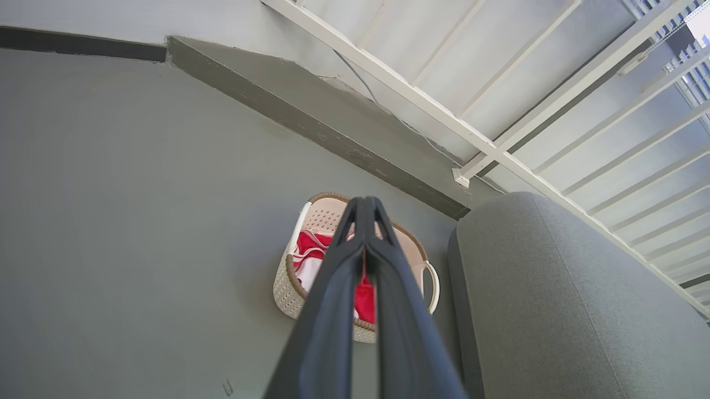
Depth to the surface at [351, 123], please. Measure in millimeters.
From the lens, the surface at [351, 123] is about 877 millimeters away.
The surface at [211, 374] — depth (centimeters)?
In camera coordinates, the surface at [211, 374] has a depth of 38.4 centimeters.
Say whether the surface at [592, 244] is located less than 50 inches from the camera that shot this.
Yes.
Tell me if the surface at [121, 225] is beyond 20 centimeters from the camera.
Yes.
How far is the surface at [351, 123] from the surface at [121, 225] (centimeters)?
In the real scene, the surface at [351, 123] and the surface at [121, 225] are separated by 64.4 centimeters, point to point.
